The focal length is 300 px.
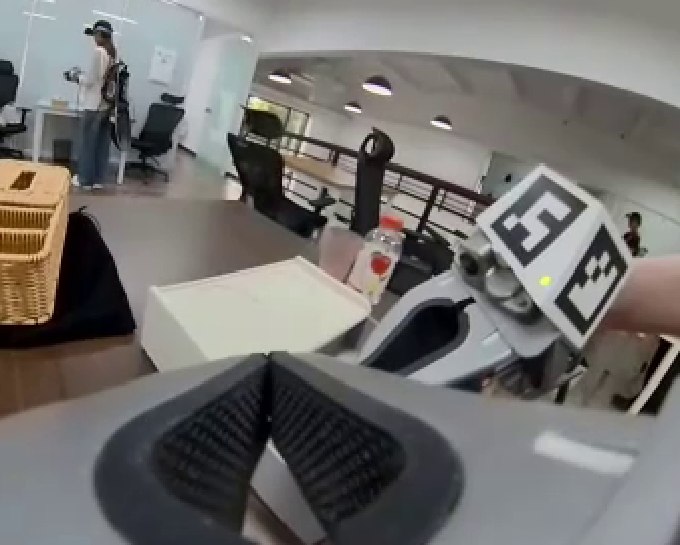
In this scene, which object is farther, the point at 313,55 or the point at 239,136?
the point at 313,55

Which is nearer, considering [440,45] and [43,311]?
[43,311]

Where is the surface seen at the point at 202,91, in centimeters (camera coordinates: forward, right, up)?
(370.5, -199.3, 272.6)

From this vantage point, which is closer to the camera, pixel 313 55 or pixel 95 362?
pixel 95 362

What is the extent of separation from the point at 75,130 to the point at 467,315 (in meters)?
4.078

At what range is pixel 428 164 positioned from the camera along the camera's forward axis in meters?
4.947

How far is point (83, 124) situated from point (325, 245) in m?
2.845

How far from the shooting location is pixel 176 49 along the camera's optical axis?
283.0 centimetres

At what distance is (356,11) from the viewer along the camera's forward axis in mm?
2729

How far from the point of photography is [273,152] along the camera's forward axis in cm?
150.3

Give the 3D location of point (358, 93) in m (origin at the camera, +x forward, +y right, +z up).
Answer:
(4.995, 0.464, 3.204)

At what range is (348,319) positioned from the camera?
38.2cm

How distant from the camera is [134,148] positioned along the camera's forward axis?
2827 millimetres

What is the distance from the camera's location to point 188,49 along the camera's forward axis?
2.948 meters

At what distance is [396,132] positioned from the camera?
16.264 ft

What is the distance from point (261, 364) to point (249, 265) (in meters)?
0.480

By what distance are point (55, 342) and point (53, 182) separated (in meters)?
0.268

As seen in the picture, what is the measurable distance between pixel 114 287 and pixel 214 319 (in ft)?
0.589

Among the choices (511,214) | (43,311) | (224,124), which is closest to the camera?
(511,214)

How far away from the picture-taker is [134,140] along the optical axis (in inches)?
110.31

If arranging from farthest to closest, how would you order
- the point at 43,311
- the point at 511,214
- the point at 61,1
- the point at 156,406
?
the point at 61,1 → the point at 43,311 → the point at 511,214 → the point at 156,406

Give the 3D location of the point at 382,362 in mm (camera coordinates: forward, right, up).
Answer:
(236, 33, -68)

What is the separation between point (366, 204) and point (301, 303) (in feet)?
3.893
